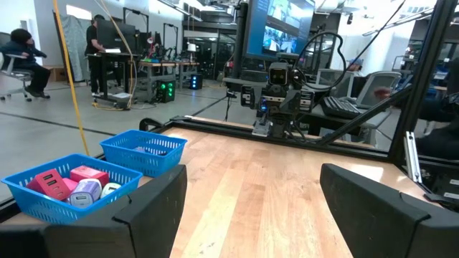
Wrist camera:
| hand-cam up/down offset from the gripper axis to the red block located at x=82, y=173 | 13.2cm down |
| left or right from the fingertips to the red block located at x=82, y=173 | left |
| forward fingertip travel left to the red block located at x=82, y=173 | 22.5cm |
